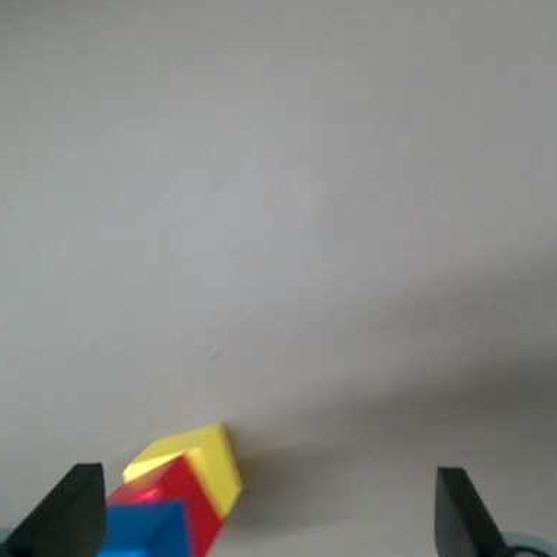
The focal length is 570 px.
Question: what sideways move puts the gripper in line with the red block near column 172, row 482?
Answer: 0.063 meters left.

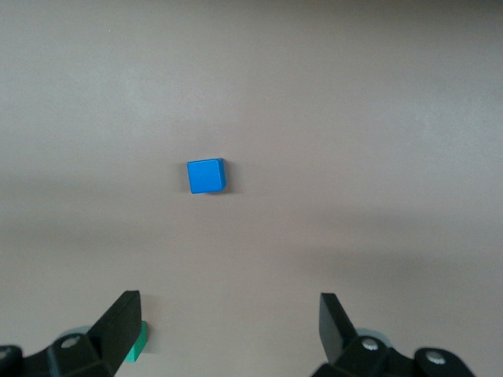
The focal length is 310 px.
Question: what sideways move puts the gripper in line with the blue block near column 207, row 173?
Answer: 0.056 meters left.

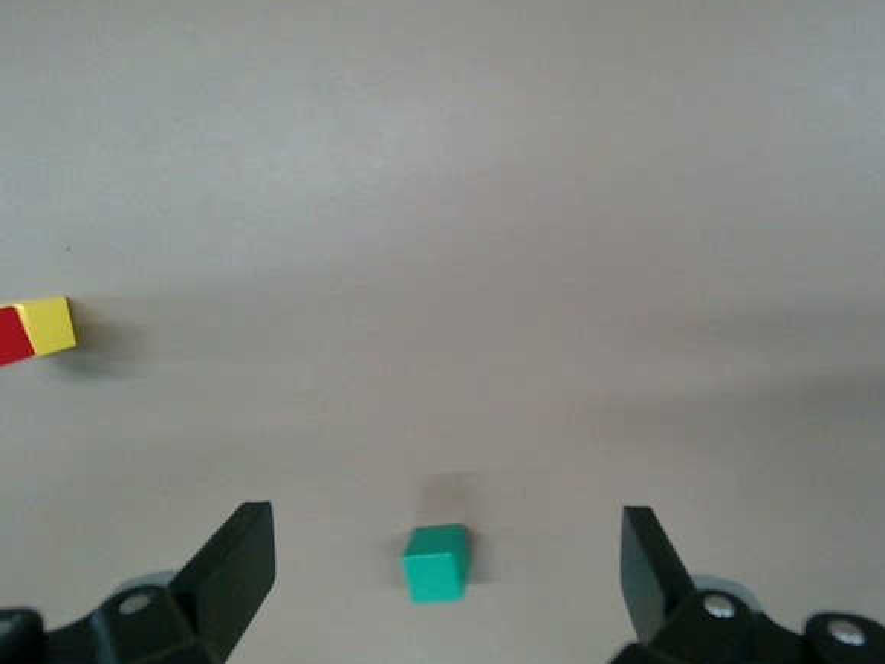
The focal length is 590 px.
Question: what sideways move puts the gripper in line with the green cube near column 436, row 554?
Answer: 0.037 meters left.

